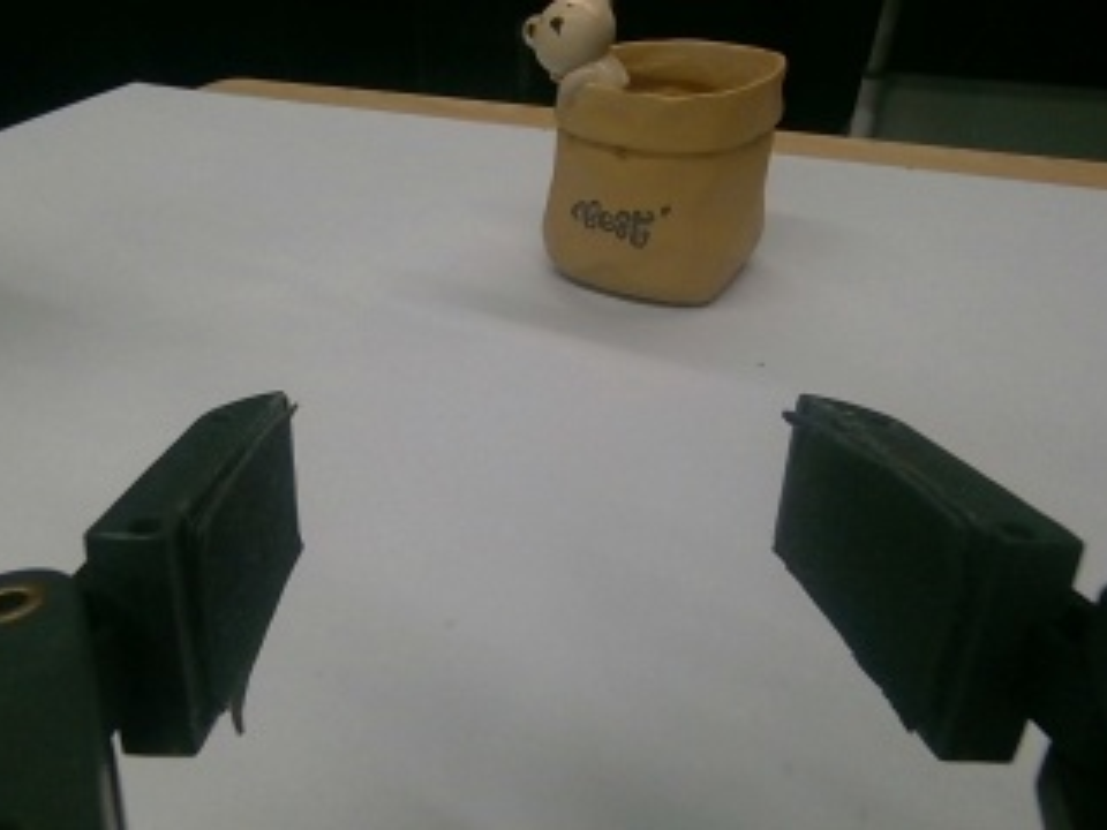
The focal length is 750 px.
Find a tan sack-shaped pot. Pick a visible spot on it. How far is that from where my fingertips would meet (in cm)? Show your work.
Where the fingertips would meet: pixel (531, 458), depth: about 11.2 cm
Tan sack-shaped pot: pixel (655, 205), depth: about 25.7 cm
Forward = object depth - fingertip depth = 25.7 - 11.2 = 14.5 cm
Right of the fingertips: about 5.4 cm
Down from the fingertips: about -7.8 cm
Total distance = sqrt(forward^2 + right^2 + down^2) = sqrt(14.5^2 + 5.4^2 + (-7.8)^2) = 17.3 cm
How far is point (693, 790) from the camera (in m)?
0.146
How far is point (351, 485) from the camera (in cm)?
22.4
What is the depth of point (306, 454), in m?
0.238
